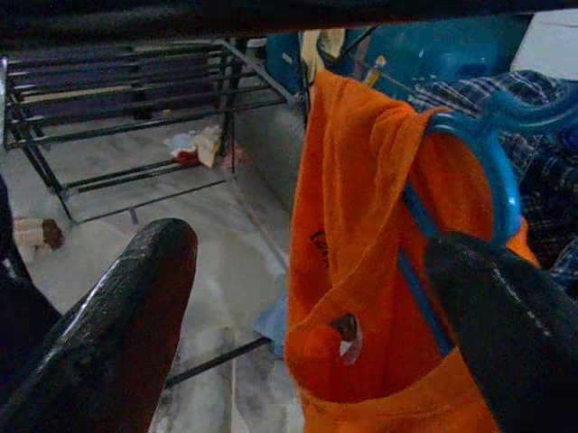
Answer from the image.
Between point (x=71, y=362) and point (x=245, y=348), the object deeper in the scene is point (x=245, y=348).
Between point (x=561, y=59) and point (x=129, y=269), the object deeper in the scene is point (x=561, y=59).
Between point (x=269, y=327) and point (x=184, y=274), the object deeper in the scene is point (x=269, y=327).
The camera is separated from point (x=70, y=231) by 42.9 inches.
The real-world distance between point (x=71, y=362) and point (x=184, y=274) is approximately 1.4 inches.
